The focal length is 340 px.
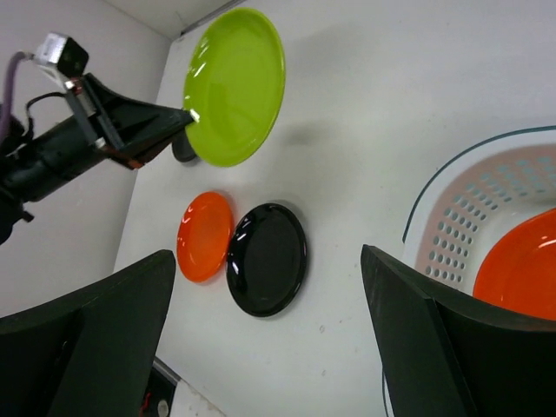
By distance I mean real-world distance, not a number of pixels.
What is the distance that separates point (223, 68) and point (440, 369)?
343 millimetres

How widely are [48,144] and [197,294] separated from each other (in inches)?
12.31

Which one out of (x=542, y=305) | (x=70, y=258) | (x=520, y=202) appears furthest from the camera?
(x=70, y=258)

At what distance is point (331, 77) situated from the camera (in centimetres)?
46.0

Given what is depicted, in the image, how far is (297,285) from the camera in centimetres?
40.8

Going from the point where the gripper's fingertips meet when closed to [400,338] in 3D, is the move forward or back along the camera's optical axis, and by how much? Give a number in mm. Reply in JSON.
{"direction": "back", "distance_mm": 47}

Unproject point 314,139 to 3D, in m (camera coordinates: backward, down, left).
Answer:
(-0.458, -0.095, -0.046)

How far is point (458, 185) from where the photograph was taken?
0.24 m

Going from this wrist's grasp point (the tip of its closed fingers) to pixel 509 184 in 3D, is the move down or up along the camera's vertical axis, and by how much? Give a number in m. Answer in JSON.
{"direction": "up", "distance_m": 0.039}

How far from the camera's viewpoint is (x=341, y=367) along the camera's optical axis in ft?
1.18

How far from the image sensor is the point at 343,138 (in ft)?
1.39

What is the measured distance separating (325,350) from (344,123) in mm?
269

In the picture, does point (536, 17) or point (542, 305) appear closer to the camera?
point (542, 305)

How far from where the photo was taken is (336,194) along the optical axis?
41.2cm

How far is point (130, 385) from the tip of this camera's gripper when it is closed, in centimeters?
7.0

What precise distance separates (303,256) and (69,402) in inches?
13.60

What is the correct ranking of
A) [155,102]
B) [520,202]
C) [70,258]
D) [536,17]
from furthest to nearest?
[155,102] > [70,258] > [536,17] > [520,202]

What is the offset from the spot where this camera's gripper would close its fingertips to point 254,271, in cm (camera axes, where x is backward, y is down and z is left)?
(-32.5, 6.4, 3.0)

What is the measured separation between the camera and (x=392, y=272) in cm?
10.9

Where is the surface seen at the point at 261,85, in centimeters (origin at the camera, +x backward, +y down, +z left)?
(-31.3, -11.5, 1.7)

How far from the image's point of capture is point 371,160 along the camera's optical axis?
0.39m

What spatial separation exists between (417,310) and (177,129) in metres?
0.34

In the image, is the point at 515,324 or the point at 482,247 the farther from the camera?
the point at 482,247

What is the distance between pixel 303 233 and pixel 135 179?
581 millimetres

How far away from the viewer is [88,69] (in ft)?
2.65

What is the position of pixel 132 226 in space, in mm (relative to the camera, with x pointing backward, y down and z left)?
(-801, 36, 344)

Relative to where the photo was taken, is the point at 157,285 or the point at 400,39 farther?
the point at 400,39
